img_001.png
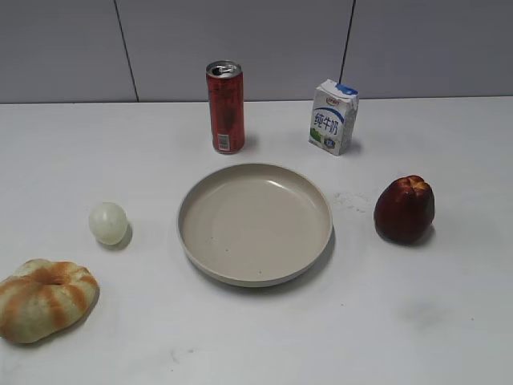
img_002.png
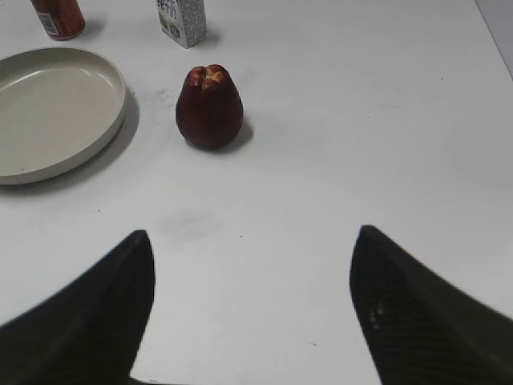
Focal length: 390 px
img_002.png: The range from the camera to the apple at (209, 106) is 15 inches.
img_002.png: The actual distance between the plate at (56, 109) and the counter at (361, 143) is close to 14 inches.
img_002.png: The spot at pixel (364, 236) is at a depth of 4 inches.
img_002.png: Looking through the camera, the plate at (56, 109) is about 18 inches away.
